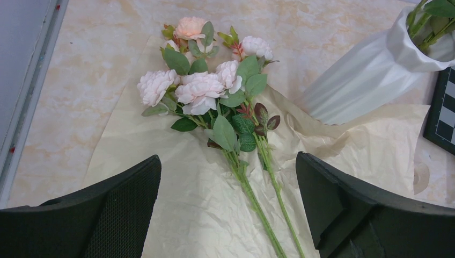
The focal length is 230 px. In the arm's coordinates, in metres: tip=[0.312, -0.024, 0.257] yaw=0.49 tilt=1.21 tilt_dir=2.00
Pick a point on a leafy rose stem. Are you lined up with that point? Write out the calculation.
Leafy rose stem: at (261, 140)
Spot straight below the gripper: (205, 189)
Gap right in the image: about 0.090 m
Gap up in the image: about 0.081 m
Image right, in the arm's axes = (cos(yaw), sin(yaw)) = (cos(0.49), sin(0.49)) = (0.882, 0.471)
Image up, in the arm's axes = (-sin(yaw), cos(yaw)) = (-0.471, 0.882)
Move = gap right * image right + gap up * image up = 0.090 * (0.882, 0.471) + 0.081 * (-0.471, 0.882) = (0.041, 0.114) m
Target = tip + move = (0.312, -0.024) + (0.041, 0.114) = (0.353, 0.090) m
Distance to move = sqrt(0.041^2 + 0.114^2) = 0.121 m
Lined up (within 0.02 m)? 0.121 >= 0.02, so no
